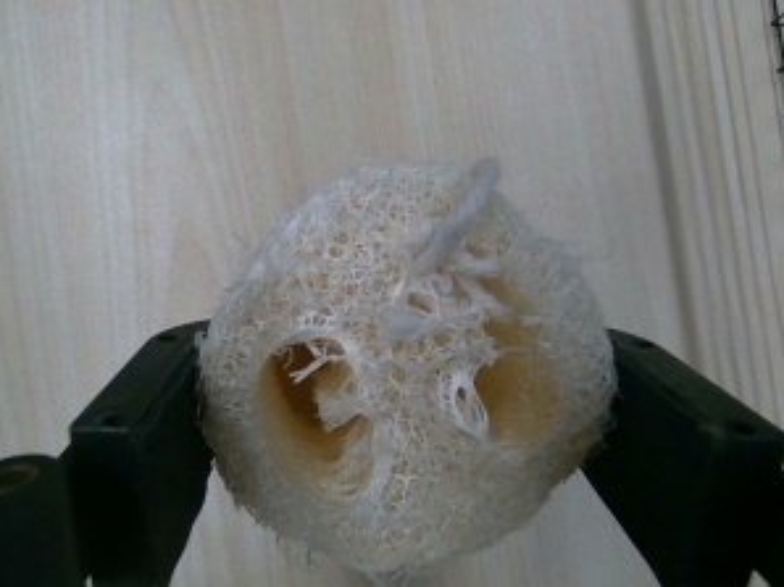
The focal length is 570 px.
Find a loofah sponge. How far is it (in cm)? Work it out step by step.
Pixel: (406, 369)
Opposite edges: (239, 503), (556, 246)
Span in pixels = sqrt((556 - 239)^2 + (503 - 246)^2) = 408 px
Actual span ≈ 5.3 cm
Distance = focal length * actual span / span in pixels = 570 * 5.3 / 408 = 7.4 cm
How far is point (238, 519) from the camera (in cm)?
16.5
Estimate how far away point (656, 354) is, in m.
0.082
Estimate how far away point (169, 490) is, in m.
0.073
